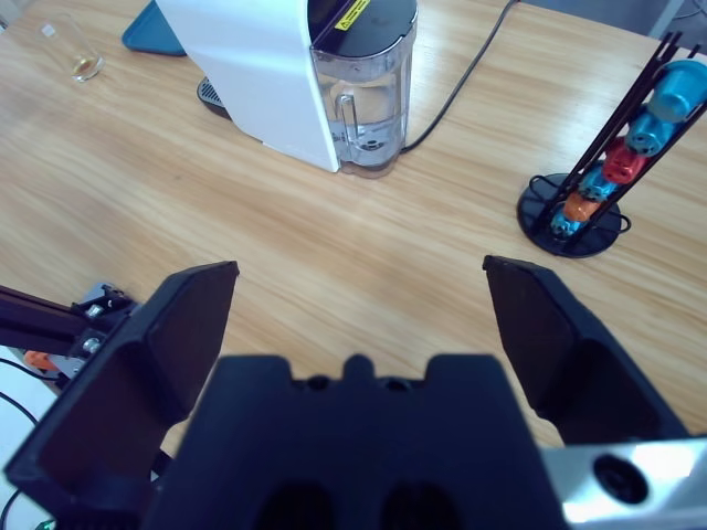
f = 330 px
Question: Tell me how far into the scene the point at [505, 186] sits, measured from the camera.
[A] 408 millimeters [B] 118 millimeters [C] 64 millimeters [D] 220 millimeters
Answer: [A] 408 millimeters

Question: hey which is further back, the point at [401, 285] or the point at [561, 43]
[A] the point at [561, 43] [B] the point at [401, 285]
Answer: [A] the point at [561, 43]

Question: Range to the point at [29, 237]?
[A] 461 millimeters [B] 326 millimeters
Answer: [A] 461 millimeters

